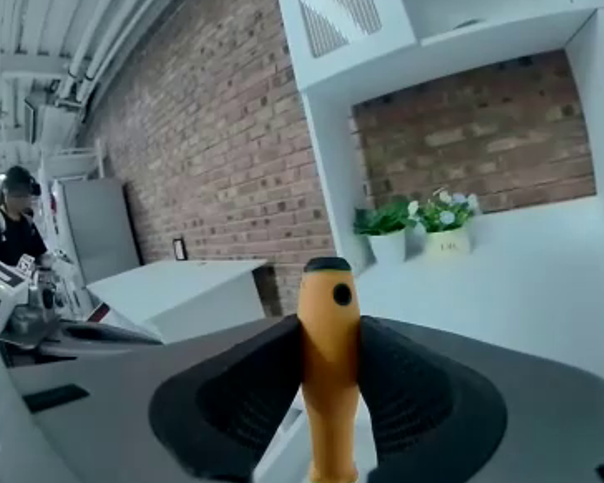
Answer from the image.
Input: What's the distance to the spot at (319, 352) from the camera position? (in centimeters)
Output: About 10.3 cm.
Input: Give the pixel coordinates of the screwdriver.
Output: (329, 359)
